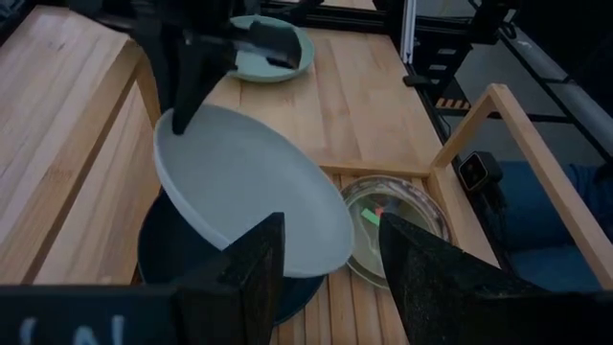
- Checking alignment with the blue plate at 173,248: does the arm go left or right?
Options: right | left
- left
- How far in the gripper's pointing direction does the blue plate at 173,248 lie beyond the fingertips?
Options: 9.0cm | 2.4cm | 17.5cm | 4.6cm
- 17.5cm
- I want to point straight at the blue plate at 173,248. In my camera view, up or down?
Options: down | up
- down
